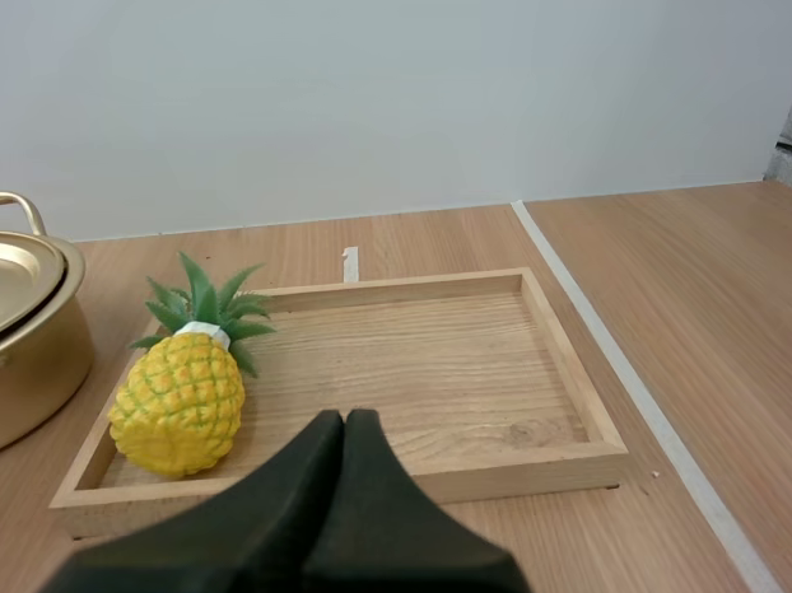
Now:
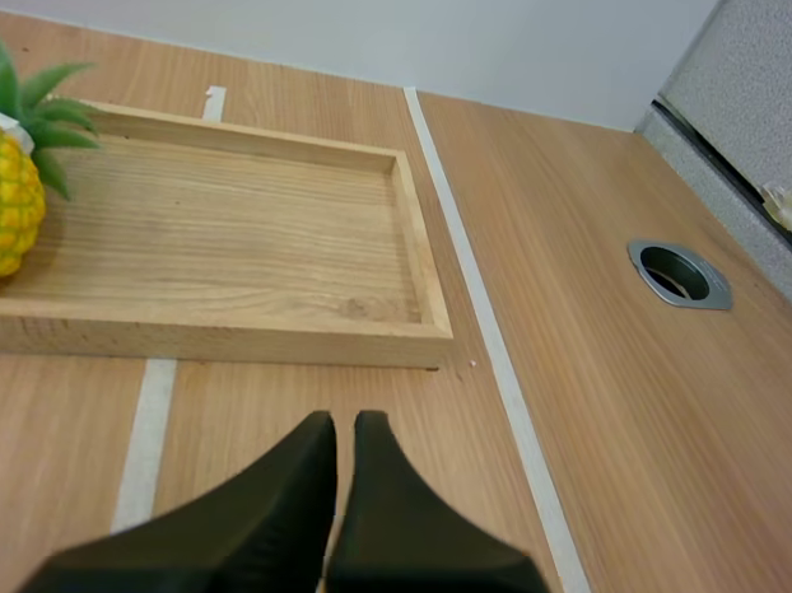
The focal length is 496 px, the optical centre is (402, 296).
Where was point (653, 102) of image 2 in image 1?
[778, 144]
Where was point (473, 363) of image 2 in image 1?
[655, 473]
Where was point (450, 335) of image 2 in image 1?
[623, 449]
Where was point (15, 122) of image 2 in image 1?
[217, 327]
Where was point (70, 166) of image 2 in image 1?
[252, 347]
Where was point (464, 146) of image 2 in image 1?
[583, 244]
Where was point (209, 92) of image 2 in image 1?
[344, 253]
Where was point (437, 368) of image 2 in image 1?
[617, 485]
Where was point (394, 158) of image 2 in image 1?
[520, 275]
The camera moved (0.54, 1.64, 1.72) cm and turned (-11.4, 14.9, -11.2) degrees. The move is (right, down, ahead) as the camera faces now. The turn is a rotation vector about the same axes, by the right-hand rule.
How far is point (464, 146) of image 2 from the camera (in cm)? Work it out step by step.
Same point in image 1: (583, 244)
Lens distortion: small
Corrected for the turn = (583, 244) rotated by (11.4, -14.9, 11.2) degrees = (467, 171)
Shift in y = 171 - 146 = 25 px
Pixels from centre = 171 - 296 = -125 px
Depth = (focal length * move down - pixels from centre * move ahead) / shift = (496 * 1.64 - (-125) * 1.72) / 25 = (813.44 - (-215)) / 25 = 1028.44 / 25 = 41.1 cm
